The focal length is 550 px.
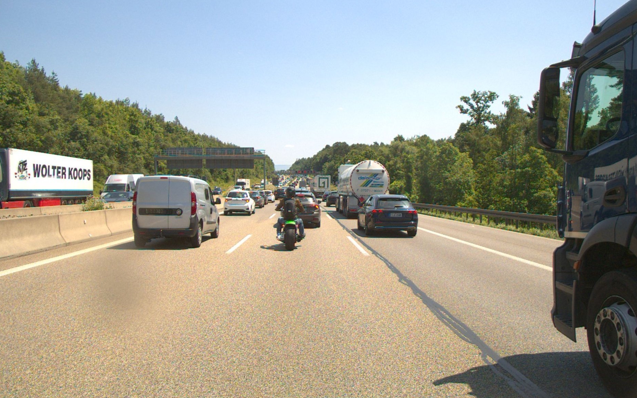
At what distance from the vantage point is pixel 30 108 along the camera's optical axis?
72.6 m

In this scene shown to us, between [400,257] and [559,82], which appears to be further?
[400,257]

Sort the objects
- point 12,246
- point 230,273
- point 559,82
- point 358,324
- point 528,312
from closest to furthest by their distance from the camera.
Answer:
point 559,82
point 358,324
point 528,312
point 230,273
point 12,246

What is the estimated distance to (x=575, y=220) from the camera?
5176 mm

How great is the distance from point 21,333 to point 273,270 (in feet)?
17.5

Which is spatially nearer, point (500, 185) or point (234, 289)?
point (234, 289)

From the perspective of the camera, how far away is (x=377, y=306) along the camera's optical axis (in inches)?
295

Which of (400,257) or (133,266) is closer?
(133,266)

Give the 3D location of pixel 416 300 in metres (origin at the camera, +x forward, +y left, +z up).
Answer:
(8.02, -1.42, -1.39)

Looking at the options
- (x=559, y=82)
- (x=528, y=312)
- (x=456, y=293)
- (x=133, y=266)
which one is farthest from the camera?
(x=133, y=266)

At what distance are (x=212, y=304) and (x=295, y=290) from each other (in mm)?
1588

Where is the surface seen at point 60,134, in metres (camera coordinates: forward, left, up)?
(76.98, 35.92, 8.57)

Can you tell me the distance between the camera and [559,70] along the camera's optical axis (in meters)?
4.85

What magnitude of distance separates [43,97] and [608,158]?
8743 centimetres

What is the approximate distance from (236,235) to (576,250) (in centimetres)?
1512

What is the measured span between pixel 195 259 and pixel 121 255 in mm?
1990

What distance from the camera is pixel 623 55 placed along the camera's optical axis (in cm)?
454

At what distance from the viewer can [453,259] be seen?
42.8 ft

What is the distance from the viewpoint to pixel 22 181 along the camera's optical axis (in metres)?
34.6

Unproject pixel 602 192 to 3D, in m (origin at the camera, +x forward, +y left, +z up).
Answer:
(4.59, -2.37, 0.05)

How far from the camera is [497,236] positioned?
20.7 m

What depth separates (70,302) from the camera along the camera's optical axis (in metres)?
7.67

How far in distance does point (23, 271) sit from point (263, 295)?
5193mm
